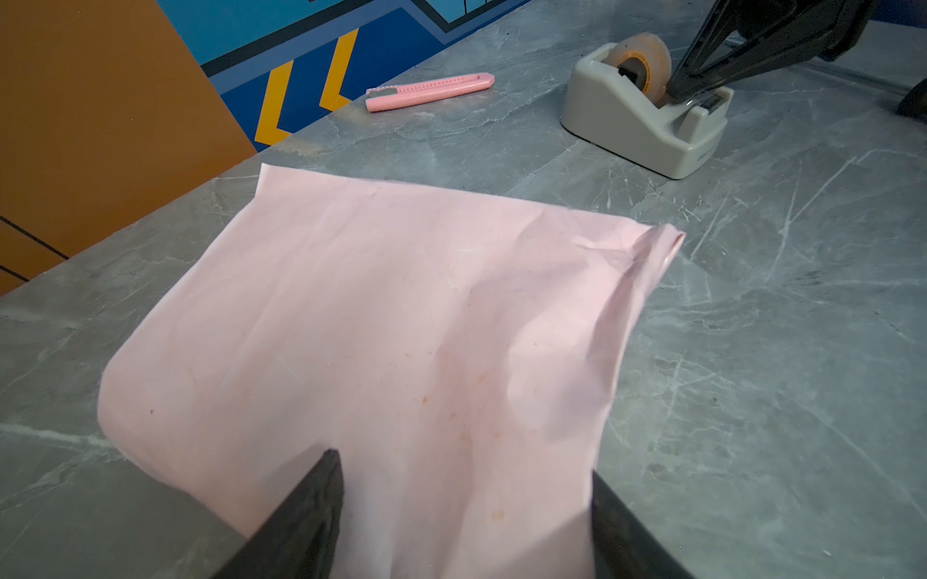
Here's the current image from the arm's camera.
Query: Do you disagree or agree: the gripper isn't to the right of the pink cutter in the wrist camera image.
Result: disagree
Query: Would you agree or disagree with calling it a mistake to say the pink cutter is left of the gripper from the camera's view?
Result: disagree
